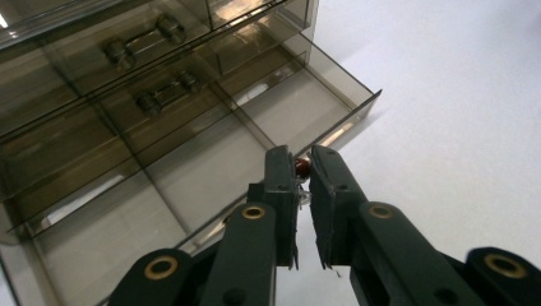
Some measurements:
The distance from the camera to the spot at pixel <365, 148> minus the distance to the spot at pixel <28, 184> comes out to 61 mm.
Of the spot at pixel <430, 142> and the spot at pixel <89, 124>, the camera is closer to the spot at pixel <89, 124>.
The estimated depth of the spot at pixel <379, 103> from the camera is 217 mm.
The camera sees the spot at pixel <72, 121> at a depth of 128 mm.
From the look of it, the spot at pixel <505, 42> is 253 mm from the camera.
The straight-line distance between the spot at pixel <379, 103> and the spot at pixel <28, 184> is 227 mm.
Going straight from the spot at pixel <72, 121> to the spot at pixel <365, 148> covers 175 mm.
